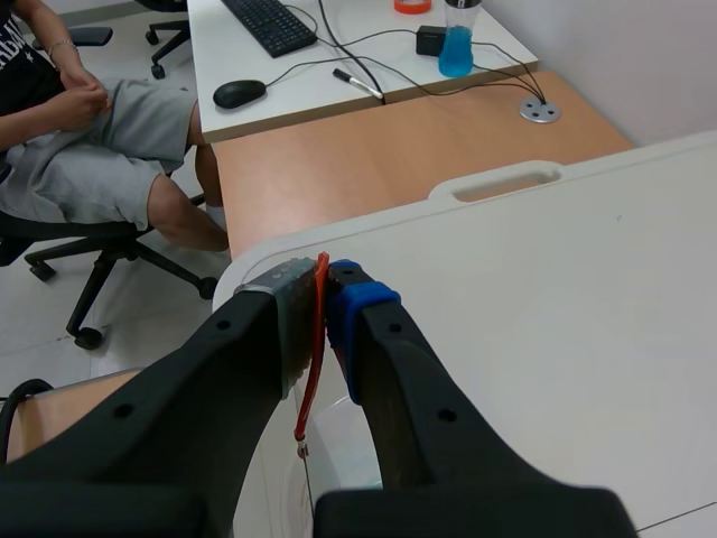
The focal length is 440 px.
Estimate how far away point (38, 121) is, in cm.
89.2
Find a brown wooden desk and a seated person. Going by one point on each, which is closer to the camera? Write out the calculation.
Brown wooden desk: pixel (392, 158), depth ≈ 75.0 cm
Seated person: pixel (94, 146), depth ≈ 100.1 cm
Compare the depths: 75.0 < 100.1
Closer: brown wooden desk
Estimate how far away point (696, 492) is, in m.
0.254
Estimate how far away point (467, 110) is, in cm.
82.0
